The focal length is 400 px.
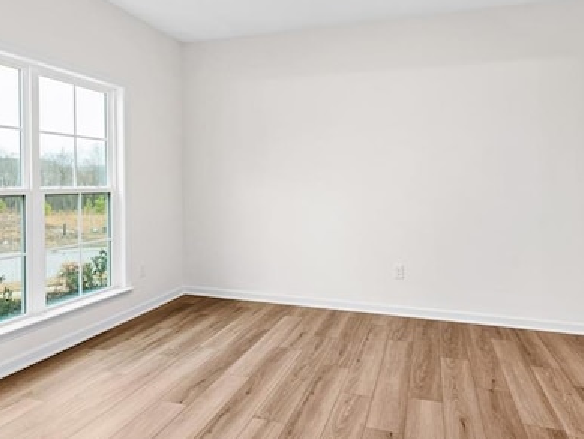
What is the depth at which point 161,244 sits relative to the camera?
409cm

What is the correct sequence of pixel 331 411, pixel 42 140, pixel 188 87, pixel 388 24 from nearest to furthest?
1. pixel 331 411
2. pixel 42 140
3. pixel 388 24
4. pixel 188 87

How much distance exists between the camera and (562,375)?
2588 millimetres

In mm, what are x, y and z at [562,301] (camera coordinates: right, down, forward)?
(2200, 651, 3279)

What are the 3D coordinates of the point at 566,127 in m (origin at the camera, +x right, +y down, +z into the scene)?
(2.23, -0.75, 3.13)

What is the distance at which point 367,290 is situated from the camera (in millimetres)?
3820

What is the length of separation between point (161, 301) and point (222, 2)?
285cm

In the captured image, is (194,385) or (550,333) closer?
(194,385)

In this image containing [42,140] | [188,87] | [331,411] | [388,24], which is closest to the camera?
[331,411]

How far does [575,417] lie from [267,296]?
265 cm

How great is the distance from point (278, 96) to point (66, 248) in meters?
2.29

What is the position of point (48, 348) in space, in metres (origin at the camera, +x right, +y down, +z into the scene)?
(-1.68, 0.87, 2.92)

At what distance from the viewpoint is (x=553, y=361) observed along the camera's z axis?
2776mm

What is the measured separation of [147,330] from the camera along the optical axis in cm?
342

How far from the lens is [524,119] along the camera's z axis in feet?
10.6

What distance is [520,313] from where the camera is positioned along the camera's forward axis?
3.39 metres

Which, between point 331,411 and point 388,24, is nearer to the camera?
point 331,411

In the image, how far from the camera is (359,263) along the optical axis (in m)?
3.82

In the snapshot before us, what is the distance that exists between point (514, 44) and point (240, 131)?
2631 mm

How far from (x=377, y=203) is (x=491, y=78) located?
145 cm

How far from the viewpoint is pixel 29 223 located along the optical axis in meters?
2.79

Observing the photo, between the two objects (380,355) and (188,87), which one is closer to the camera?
(380,355)

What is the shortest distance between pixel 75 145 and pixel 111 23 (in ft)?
3.50
